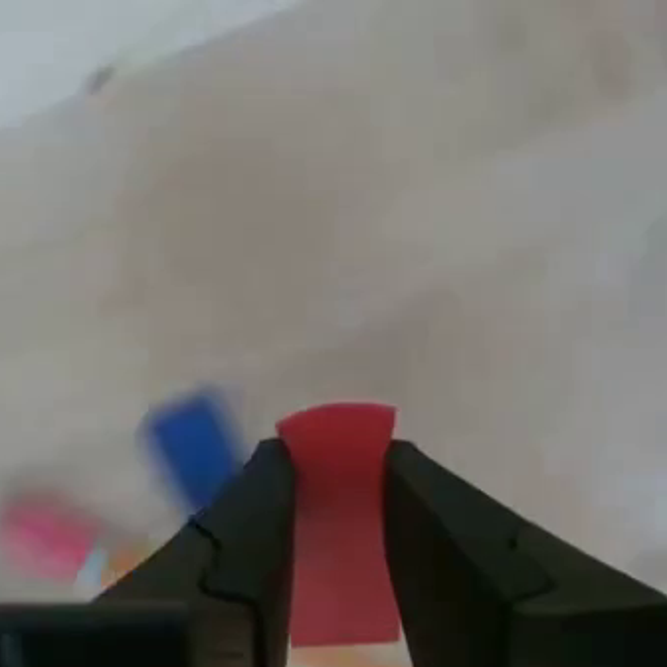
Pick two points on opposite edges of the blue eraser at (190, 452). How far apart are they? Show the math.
True span: about 2.0 cm
Edges: (163, 467), (231, 431)
Span in the image = sqrt((231 - 163)^2 + (467 - 431)^2) = 77 px
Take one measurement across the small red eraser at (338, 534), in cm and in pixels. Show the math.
True span: about 4.0 cm
Edges: (335, 404), (342, 643)
Span in the image = sqrt((342 - 335)^2 + (643 - 404)^2) = 239 px
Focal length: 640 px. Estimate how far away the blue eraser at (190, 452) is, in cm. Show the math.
Distance from the camera = focal length * true span / span in the image = 640 * 2.0 / 77 = 16.6 cm
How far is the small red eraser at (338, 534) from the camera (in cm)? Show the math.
Distance from the camera = focal length * true span / span in the image = 640 * 4.0 / 239 = 10.7 cm
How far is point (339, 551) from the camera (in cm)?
10.0
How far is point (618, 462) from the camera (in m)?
0.19
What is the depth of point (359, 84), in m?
0.15
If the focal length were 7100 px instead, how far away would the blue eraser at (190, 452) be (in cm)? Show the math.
Distance from the camera = focal length * true span / span in the image = 7100 * 2.0 / 77 = 184.4 cm
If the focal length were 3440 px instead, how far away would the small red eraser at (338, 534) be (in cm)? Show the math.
Distance from the camera = focal length * true span / span in the image = 3440 * 4.0 / 239 = 57.6 cm
